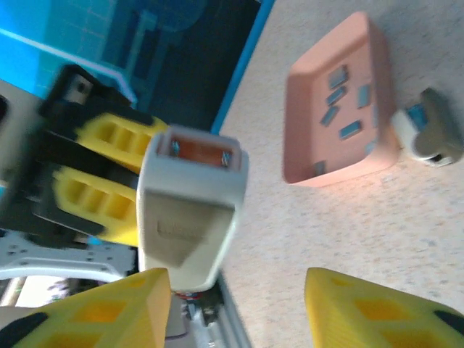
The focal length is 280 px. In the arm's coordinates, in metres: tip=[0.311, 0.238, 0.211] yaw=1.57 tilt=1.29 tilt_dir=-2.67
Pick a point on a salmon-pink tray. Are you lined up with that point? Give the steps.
Salmon-pink tray: pixel (340, 171)
Where the gripper would land, going straight down: right of the image
Error right in the image ≈ -0.062 m
Error up in the image ≈ 0.136 m
Image right, in the arm's axes = (cos(yaw), sin(yaw)) = (cos(1.57), sin(1.57)) = (0.001, 1.000)
Image up, in the arm's axes = (-sin(yaw), cos(yaw)) = (-1.000, 0.001)
Move = error right * image right + error up * image up = -0.062 * (0.001, 1.000) + 0.136 * (-1.000, 0.001) = (-0.136, -0.062) m
Goal = tip + move = (0.311, 0.238) + (-0.136, -0.062) = (0.175, 0.176) m
Distance to move = sqrt((-0.136)^2 + (-0.062)^2) = 0.149 m
Lined up (within 0.02 m)? 0.149 >= 0.02, so no
